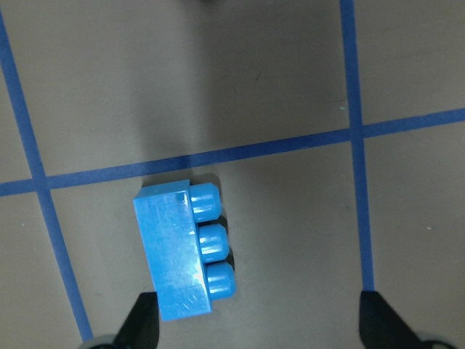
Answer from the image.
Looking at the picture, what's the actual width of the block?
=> 5.6 cm
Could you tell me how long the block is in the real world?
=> 9.5 cm
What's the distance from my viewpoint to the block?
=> 23.0 cm
